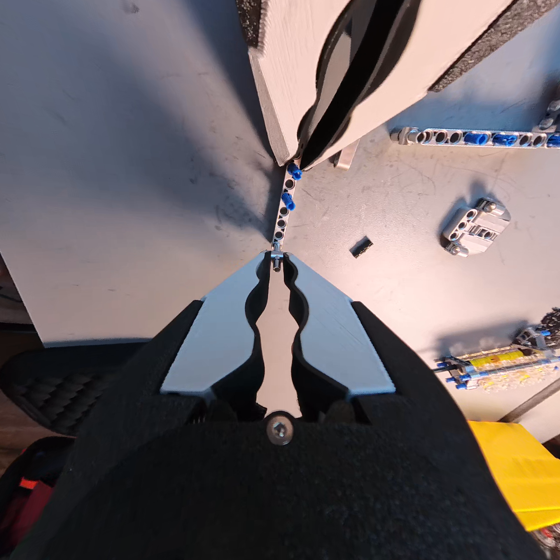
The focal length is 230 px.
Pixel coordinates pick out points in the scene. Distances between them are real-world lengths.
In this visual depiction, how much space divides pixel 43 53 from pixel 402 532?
198 millimetres

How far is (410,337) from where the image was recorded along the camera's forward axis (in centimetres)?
23.6

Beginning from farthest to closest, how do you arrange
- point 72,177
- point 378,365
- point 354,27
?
point 72,177 → point 354,27 → point 378,365

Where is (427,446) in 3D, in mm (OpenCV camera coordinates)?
(33, 37, 53)

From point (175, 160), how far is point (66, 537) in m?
0.145

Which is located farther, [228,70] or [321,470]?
[228,70]

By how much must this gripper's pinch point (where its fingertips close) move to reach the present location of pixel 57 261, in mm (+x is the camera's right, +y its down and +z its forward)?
(-149, 2, 5)

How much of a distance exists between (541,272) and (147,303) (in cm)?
32.9

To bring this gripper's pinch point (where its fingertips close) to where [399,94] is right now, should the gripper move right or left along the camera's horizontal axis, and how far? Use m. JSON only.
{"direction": "right", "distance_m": 0.042}

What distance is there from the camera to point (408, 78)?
78mm

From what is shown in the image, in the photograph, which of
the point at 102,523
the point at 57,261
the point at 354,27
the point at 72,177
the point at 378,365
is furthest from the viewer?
the point at 57,261

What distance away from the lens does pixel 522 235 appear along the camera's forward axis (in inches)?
7.02

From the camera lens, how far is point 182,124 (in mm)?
122

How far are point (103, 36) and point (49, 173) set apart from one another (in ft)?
0.242

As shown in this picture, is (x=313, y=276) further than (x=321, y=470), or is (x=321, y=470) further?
(x=313, y=276)

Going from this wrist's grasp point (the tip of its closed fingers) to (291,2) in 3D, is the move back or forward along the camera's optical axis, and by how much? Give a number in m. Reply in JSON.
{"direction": "back", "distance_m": 0.094}

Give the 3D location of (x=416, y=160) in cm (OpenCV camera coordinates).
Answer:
(8.2, -7.2, 14.2)

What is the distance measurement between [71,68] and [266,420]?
6.54 inches

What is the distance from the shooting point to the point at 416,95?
8.4 cm

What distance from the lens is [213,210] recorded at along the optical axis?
0.486 feet

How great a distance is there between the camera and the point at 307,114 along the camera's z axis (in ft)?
0.300

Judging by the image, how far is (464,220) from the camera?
6.25 inches

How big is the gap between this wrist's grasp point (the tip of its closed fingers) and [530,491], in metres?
0.416

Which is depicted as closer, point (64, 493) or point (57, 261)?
point (64, 493)

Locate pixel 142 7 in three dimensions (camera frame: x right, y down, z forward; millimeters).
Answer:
(-57, -114, 98)

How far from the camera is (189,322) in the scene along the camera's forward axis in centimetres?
8.6

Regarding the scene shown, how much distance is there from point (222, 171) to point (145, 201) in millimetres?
50
